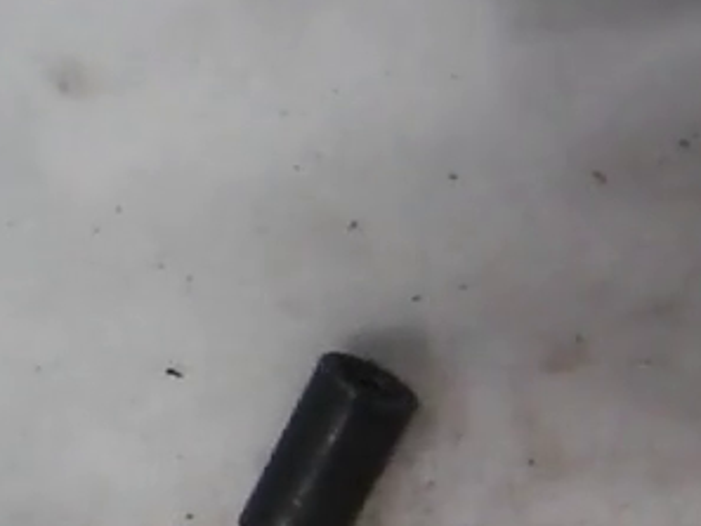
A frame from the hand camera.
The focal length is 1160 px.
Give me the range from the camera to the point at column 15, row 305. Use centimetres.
roughly 20.8 cm
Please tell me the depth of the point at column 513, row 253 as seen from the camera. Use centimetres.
roughly 19.7 cm
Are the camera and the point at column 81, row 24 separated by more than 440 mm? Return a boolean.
false
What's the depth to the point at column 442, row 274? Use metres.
roughly 0.199 m
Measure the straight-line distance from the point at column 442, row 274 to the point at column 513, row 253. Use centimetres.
roughly 1.2 cm
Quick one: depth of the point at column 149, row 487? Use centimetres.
roughly 21.1 cm
